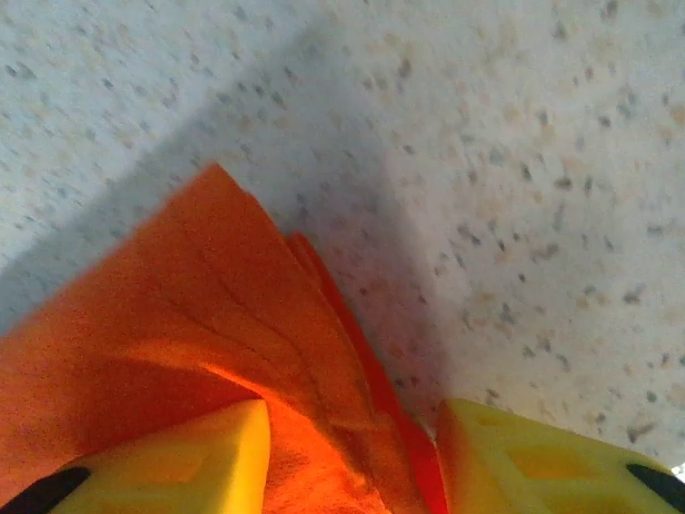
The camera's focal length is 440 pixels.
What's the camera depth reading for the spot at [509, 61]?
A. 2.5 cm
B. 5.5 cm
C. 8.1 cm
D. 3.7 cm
C
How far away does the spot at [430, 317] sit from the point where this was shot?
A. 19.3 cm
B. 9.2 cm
B
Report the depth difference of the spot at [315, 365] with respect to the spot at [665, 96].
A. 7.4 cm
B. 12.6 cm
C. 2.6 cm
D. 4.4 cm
C
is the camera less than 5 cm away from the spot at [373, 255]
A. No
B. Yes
A
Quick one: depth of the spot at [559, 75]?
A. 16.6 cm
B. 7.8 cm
B
